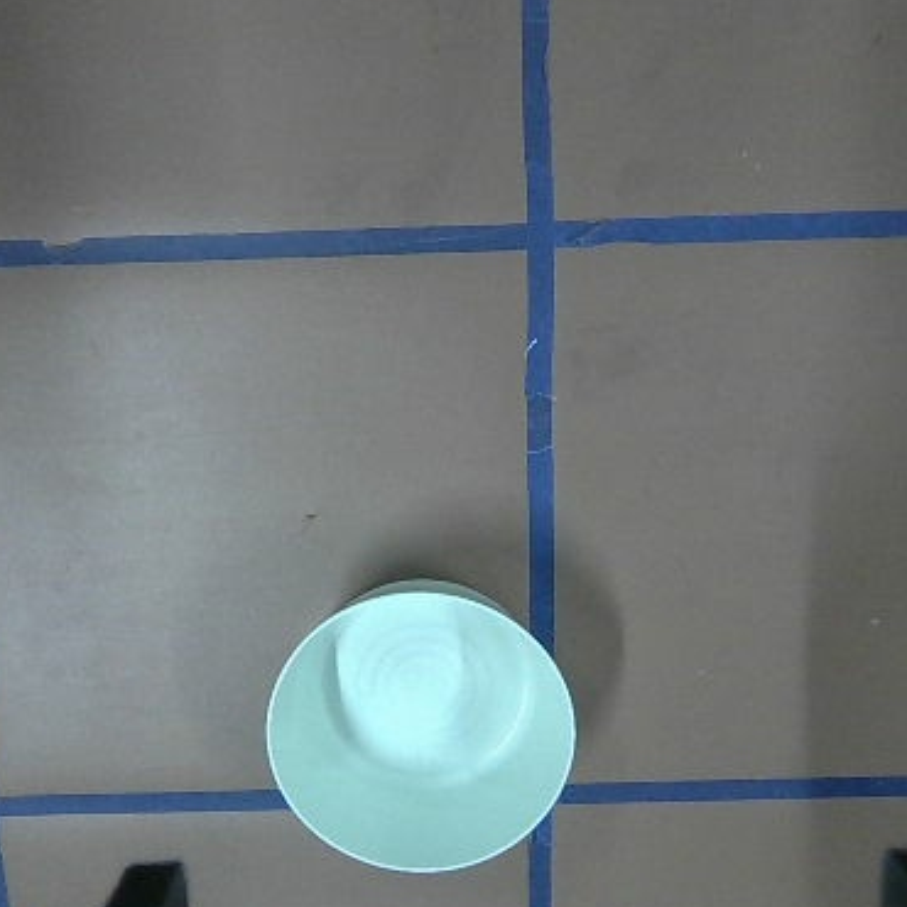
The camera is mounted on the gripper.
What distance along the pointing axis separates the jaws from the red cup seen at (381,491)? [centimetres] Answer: can't see any red cup
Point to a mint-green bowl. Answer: (420,729)
